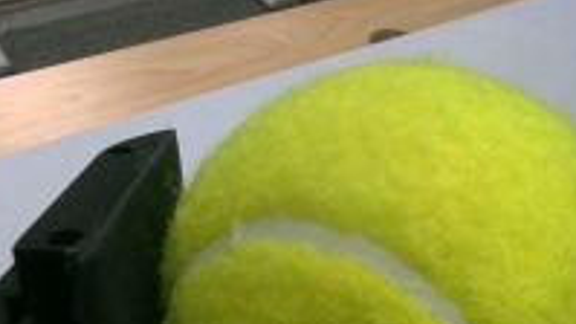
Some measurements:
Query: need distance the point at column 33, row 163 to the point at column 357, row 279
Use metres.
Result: Looks like 0.337 meters.
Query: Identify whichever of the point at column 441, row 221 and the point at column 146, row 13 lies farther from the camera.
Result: The point at column 146, row 13 is further.
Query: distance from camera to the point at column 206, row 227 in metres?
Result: I'd say 0.082 meters.
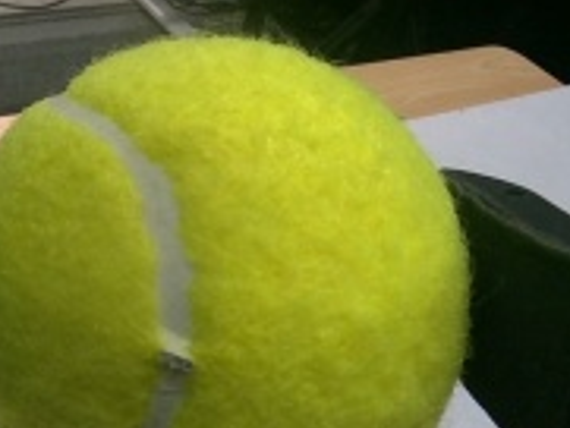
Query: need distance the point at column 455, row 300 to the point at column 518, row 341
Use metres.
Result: Looks like 0.013 meters.
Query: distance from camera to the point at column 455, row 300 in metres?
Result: I'd say 0.088 meters.
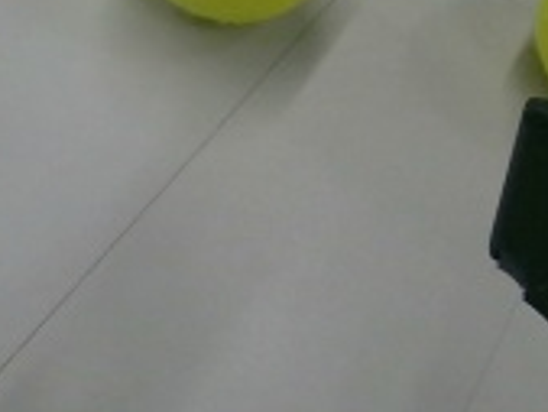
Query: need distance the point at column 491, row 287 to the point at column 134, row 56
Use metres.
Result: Looks like 0.118 meters.
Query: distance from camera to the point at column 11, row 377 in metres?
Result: I'd say 0.152 meters.
